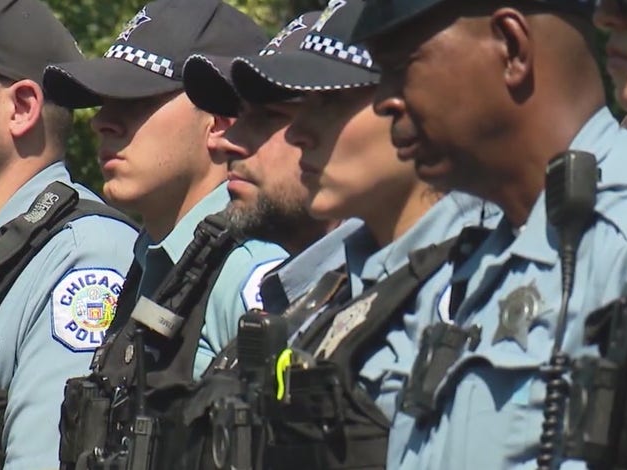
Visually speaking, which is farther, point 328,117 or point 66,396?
point 66,396

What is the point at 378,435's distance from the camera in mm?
7654

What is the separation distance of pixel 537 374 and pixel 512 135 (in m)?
0.67

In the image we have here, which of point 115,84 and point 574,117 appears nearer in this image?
point 574,117

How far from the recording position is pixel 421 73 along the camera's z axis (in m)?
7.11

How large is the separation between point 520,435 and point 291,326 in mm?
2179

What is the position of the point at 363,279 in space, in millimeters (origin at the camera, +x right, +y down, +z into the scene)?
(106, 94, 8384)

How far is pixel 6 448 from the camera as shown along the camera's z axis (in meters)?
11.3

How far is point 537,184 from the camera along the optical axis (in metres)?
7.02

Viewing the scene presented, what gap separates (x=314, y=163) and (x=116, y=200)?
2.65 metres

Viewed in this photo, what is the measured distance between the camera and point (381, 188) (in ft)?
27.8

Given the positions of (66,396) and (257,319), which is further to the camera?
(66,396)

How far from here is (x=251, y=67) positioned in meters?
9.22

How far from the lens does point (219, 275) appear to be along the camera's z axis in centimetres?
1022

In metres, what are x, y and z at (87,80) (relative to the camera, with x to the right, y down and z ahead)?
(-0.64, -0.43, 11.15)

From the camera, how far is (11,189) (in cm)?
1233

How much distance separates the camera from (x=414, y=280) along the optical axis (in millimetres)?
7842

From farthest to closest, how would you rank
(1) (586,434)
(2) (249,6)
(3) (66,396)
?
1. (2) (249,6)
2. (3) (66,396)
3. (1) (586,434)

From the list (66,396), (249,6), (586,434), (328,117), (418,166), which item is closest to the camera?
(586,434)

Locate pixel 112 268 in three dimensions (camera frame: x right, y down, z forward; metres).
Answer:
(-0.58, 0.10, 11.43)

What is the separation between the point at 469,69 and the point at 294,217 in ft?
9.58

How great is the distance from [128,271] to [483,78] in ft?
14.6

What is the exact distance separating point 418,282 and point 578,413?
5.94 ft
